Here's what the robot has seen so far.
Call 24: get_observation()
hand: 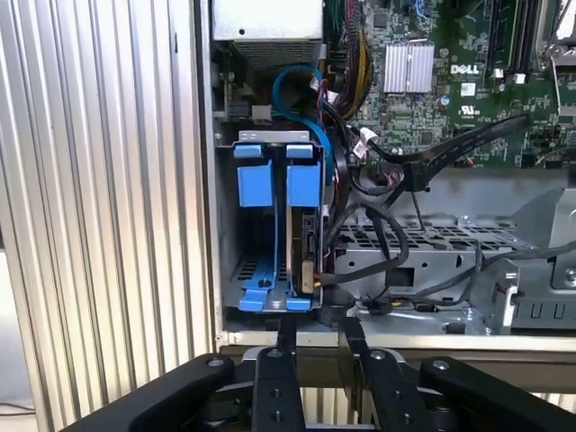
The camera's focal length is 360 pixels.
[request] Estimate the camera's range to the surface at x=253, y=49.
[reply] 0.219 m
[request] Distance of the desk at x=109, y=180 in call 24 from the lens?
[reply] 0.387 m
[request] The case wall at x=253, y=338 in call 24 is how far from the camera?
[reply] 0.240 m
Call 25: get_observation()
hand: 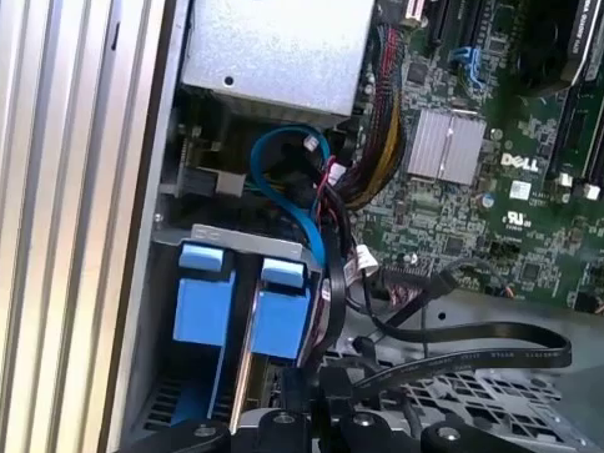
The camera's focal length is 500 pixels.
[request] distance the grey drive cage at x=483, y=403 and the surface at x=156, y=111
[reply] 0.268 m
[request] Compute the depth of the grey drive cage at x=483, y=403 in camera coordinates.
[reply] 0.316 m
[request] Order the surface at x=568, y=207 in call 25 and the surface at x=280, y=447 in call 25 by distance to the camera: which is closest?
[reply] the surface at x=280, y=447 in call 25
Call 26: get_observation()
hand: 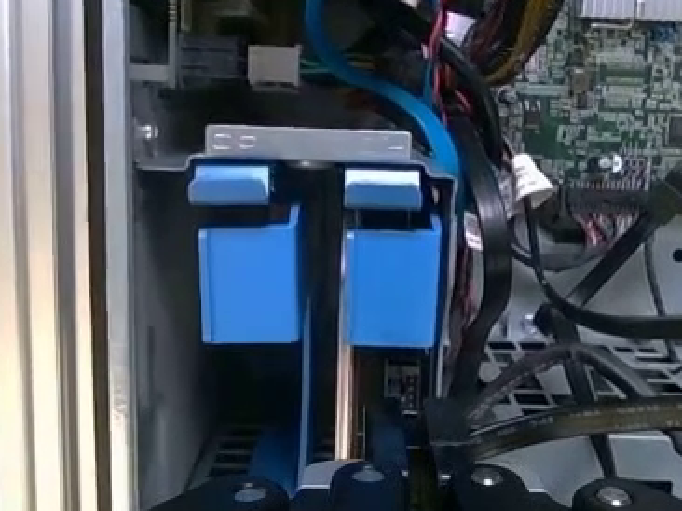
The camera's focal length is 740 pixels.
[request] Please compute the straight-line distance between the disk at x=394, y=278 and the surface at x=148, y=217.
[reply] 0.055 m
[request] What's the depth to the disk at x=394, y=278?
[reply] 0.161 m
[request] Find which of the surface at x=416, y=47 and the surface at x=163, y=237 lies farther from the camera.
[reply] the surface at x=416, y=47
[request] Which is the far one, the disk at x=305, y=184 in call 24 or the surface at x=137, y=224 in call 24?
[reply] the surface at x=137, y=224 in call 24
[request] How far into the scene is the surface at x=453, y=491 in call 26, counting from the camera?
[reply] 0.116 m
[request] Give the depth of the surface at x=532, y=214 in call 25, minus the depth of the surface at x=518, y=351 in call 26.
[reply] 0.052 m
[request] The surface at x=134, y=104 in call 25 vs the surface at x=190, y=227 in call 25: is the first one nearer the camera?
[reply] nope
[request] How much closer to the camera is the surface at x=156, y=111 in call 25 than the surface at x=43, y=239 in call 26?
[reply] 0.148 m
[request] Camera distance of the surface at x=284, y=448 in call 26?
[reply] 0.257 m
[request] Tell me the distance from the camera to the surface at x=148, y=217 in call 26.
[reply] 0.161 m
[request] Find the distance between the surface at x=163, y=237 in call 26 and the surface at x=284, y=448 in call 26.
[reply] 0.111 m
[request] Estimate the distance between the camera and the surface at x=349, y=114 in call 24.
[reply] 0.292 m
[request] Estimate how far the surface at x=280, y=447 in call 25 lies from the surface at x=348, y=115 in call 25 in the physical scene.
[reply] 0.119 m
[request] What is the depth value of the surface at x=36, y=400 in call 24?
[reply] 0.452 m
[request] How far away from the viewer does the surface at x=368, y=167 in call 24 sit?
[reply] 0.359 m
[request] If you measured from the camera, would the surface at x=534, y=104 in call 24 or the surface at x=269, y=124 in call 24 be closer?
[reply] the surface at x=269, y=124 in call 24
